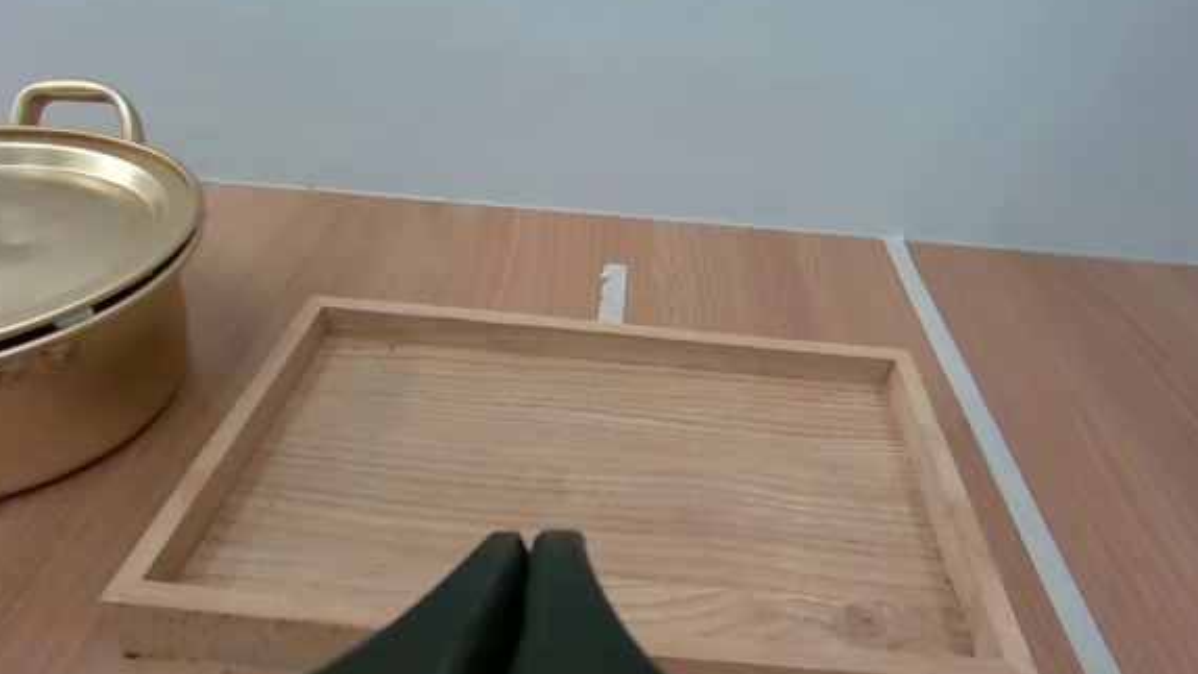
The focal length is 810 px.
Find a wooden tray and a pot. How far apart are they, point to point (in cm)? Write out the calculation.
Wooden tray: at (767, 497), depth ~ 29.6 cm
Pot: at (74, 224), depth ~ 29.2 cm
Difference in the image plane ~ 27.2 cm
Depth difference = 29.6 - 29.2 = 0.4 cm
Straight-line distance = sqrt(difference in the image plane**2 + depth difference**2) = sqrt(27.2**2 + 0.4**2) = 27.2 cm
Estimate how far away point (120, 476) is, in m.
0.292
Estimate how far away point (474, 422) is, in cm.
31.7
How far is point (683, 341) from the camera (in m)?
0.347
